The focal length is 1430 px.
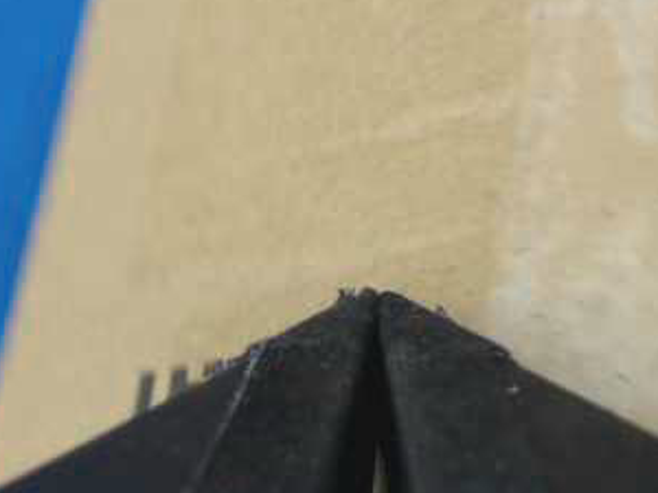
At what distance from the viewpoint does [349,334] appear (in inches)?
5.59

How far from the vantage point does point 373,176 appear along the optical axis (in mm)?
182

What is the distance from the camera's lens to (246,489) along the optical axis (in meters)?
0.101

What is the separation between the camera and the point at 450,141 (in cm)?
18.1

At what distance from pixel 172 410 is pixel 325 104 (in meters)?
0.079

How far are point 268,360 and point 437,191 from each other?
5.3cm

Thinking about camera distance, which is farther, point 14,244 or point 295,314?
point 14,244

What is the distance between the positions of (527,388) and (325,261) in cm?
6.0

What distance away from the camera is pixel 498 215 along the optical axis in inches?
6.82

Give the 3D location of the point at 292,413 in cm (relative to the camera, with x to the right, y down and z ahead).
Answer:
(-0.3, 1.4, 11.8)

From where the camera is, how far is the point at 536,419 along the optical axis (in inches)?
4.45

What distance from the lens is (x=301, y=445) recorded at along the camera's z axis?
0.111 meters

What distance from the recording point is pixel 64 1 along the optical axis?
0.382 meters

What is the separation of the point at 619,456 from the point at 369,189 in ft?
0.272

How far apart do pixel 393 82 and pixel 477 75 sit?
1.1 cm

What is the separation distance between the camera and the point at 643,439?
0.110 meters

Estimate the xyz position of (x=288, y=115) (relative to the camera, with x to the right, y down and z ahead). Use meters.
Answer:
(-0.005, -0.018, 0.193)

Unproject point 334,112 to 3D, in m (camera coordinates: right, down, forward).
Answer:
(0.001, -0.018, 0.190)
